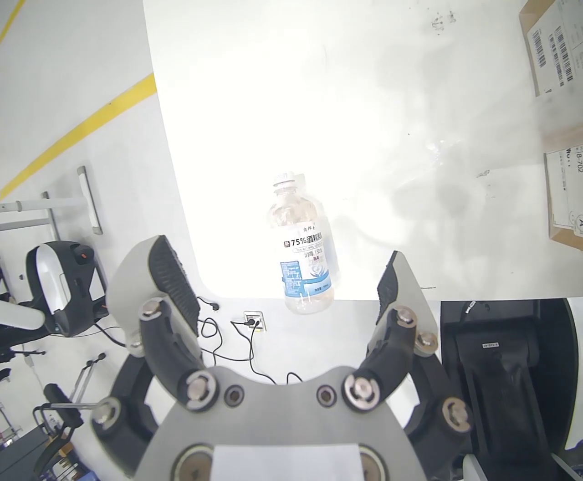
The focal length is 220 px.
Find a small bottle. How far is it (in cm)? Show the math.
Position in the image: (292, 216)
Opposite edges: (284, 173), (312, 312)
Size in pixels = √((312 − 284)² + (312 − 173)²) = 142 px
True size ≈ 18.3 cm
Distance from the camera = focal length × true size ÷ size in pixels = 220 × 18.3 ÷ 142 = 28.4 cm
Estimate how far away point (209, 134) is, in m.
0.314
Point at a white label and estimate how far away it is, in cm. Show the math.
Position in the image: (300, 251)
Opposite edges: (295, 224), (309, 295)
Size in pixels = √((309 − 295)² + (295 − 224)²) = 72 px
True size ≈ 8.5 cm
Distance from the camera = focal length × true size ÷ size in pixels = 220 × 8.5 ÷ 72 = 26.0 cm
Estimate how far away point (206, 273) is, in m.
0.386
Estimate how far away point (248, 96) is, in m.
0.280
